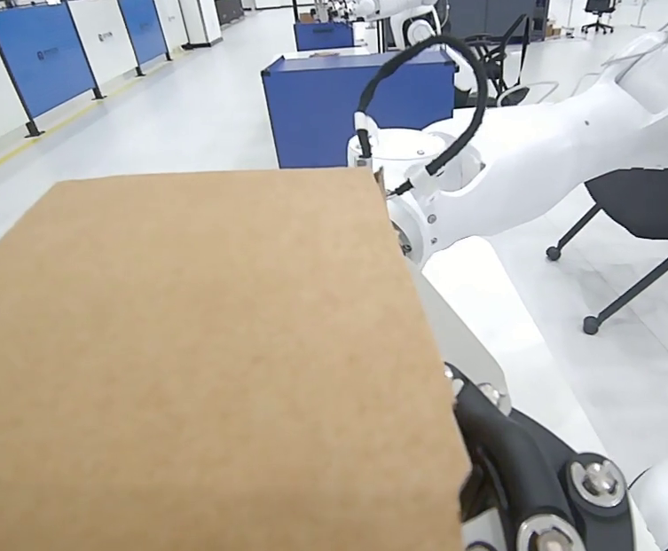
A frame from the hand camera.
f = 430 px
(1) What's the distance to point (621, 187) from the camera position?
(1) 2.60 m (2) 10.36 m (3) 1.30 m (4) 5.19 m
Solution: 3
(2) What's the distance from my viewpoint to point (647, 234)?
(1) 4.94 m (2) 0.56 m (3) 1.15 m (4) 2.39 m
Solution: 3
(3) How far off is point (5, 197) from whoever took this picture?
(1) 2.89 m (2) 1.93 m
Solution: 1
(4) State how much farther from the camera point (310, 98) is than point (66, 342).
(1) 0.53 m (2) 0.84 m (3) 1.31 m
Solution: 3
(5) how far between point (66, 342) and point (647, 234)
(1) 3.65 m (2) 1.46 m (3) 2.31 m
Solution: 2
(6) What's the camera's distance to point (30, 220)?
(1) 0.03 m (2) 0.17 m (3) 0.06 m (4) 0.10 m
Solution: 4
(7) What is the true 3D distance from point (310, 98) to point (621, 187)?
(1) 4.40 m (2) 0.54 m (3) 1.08 m (4) 2.18 m
Solution: 3
(8) Compute the norm of the vector from point (112, 2) to point (5, 197).
(1) 6.36 m (2) 3.41 m
Solution: 2
